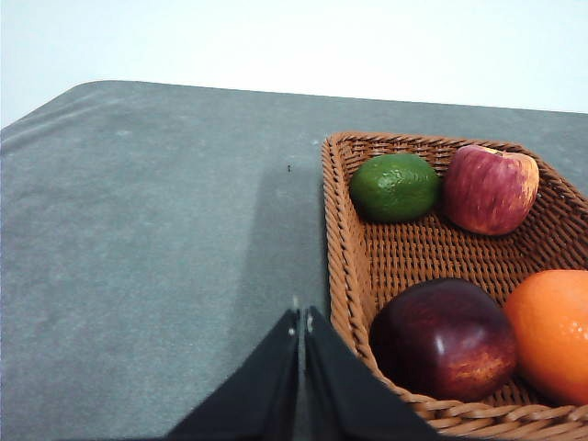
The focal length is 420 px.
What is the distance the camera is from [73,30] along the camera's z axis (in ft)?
2.190

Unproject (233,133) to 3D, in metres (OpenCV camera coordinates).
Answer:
(-0.094, -0.113, 0.545)

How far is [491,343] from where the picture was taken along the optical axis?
7.45 inches

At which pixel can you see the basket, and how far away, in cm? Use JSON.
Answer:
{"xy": [342, 277], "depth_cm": 22.3}

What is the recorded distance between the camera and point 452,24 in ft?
2.181

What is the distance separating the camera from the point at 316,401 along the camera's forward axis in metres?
0.095

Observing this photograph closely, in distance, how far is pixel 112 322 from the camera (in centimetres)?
26.5

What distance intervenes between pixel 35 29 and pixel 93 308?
60.9cm

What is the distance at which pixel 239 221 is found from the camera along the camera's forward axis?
1.222 ft

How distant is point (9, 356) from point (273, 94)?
564 millimetres

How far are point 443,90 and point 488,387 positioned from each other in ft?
2.073

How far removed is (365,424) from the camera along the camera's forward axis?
0.071m

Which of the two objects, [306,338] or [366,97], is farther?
[366,97]

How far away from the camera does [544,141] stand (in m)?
0.593

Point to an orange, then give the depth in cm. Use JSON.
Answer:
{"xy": [553, 333], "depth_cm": 20.3}

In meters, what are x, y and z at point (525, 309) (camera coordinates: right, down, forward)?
(0.114, 0.047, 0.219)

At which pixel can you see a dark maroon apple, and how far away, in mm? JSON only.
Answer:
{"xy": [443, 337], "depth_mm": 190}

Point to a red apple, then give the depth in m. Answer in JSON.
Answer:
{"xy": [489, 188], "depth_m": 0.320}

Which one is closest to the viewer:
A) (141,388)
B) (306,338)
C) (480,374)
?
(306,338)

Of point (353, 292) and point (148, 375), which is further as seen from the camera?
point (148, 375)

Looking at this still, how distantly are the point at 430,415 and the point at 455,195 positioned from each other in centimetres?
21.3
